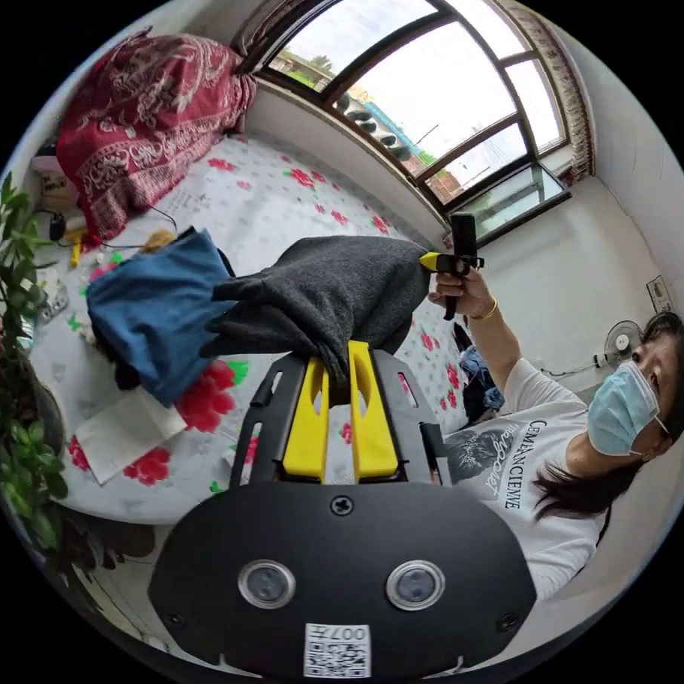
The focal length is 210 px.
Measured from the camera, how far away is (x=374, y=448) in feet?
0.22

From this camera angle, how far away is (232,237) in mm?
574

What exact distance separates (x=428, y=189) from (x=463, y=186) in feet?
1.23

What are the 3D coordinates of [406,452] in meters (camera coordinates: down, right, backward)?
(0.038, 0.022, -0.065)

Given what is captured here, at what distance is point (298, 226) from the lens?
78.8cm

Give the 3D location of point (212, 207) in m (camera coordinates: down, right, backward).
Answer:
(-0.463, -0.452, -0.561)

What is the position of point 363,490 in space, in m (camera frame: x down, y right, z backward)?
(0.041, 0.006, -0.049)

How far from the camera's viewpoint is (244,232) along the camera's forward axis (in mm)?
613

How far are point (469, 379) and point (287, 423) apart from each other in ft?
5.61

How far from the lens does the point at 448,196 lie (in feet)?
5.16

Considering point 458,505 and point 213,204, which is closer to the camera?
point 458,505

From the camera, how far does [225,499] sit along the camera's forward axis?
0.04 meters

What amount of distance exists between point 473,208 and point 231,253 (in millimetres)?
2069

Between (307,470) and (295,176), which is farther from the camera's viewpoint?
(295,176)

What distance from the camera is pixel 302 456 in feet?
0.21

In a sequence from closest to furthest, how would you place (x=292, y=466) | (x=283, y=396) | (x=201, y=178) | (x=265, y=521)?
(x=265, y=521) → (x=292, y=466) → (x=283, y=396) → (x=201, y=178)

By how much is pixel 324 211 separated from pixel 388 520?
1.16 m

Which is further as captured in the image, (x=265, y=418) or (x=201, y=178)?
(x=201, y=178)

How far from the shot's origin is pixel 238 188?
0.66 meters

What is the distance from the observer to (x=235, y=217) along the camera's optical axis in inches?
23.90

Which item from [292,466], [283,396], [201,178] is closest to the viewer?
[292,466]

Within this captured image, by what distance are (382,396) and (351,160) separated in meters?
1.73
